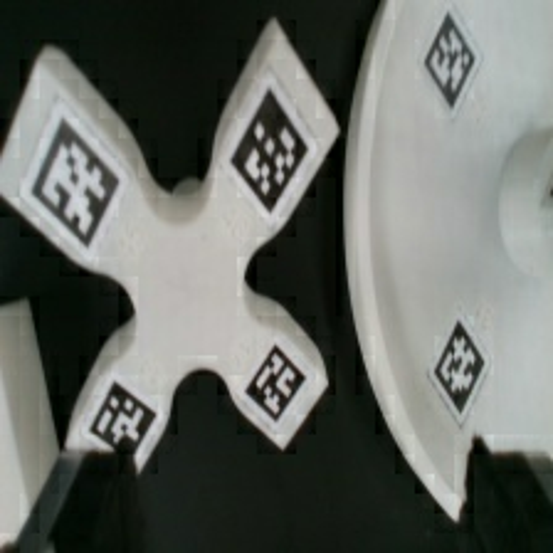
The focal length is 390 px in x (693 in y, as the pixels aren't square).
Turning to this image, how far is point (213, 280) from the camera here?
0.15m

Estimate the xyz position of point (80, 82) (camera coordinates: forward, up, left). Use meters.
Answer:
(0.125, 0.034, 0.064)

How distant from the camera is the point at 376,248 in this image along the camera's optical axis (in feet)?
0.63

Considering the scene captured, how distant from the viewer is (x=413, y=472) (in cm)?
20.6

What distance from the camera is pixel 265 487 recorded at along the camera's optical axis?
0.20 m

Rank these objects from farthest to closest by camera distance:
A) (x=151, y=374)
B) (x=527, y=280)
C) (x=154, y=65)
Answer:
(x=527, y=280), (x=154, y=65), (x=151, y=374)

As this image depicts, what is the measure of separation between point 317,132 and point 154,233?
2.40 inches

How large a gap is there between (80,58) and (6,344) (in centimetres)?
7.7

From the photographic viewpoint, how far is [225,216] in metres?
0.14

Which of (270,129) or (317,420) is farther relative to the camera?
(317,420)

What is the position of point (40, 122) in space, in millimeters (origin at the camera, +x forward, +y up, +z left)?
(120, 26, 73)

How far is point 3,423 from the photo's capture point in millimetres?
150

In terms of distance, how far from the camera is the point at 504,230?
20.1 centimetres

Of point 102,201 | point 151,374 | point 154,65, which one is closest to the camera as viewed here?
point 102,201

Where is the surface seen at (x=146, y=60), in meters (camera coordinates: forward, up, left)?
(0.183, 0.056, 0.063)

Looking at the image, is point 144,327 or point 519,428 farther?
point 519,428

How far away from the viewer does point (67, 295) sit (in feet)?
0.59

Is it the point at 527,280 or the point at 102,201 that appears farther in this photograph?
the point at 527,280

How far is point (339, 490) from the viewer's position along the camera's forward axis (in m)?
0.20

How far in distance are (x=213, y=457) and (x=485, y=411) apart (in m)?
0.14

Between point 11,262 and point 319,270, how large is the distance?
14.3cm

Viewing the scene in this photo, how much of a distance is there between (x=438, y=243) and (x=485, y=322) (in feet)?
0.12

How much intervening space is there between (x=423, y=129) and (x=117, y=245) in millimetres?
147
